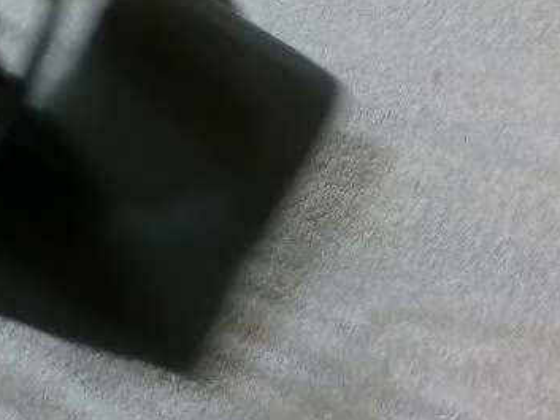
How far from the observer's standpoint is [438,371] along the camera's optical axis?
43.4 cm

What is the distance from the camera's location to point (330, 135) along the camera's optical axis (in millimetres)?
515

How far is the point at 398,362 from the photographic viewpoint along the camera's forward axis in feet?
1.443

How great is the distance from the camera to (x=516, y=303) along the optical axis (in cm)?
44.7

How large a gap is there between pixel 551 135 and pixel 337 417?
0.585ft

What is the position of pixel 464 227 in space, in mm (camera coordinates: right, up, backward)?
(88, -9, -473)

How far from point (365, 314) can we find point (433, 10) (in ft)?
0.609

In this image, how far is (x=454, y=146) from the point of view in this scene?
498 millimetres

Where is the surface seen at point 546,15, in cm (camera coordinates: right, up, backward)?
(13.9, 10.2, -52.6)

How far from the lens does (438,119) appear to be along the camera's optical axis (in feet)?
1.667

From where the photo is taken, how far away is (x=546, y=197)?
47.4 centimetres

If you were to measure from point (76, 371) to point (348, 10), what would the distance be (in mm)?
252

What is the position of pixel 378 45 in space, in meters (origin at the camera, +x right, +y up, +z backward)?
(0.053, 0.090, -0.539)

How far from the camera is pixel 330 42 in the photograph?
0.548 meters

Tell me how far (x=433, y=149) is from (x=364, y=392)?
0.444 ft

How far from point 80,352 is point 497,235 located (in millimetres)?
214

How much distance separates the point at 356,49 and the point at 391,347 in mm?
180

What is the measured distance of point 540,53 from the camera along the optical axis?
0.516 m
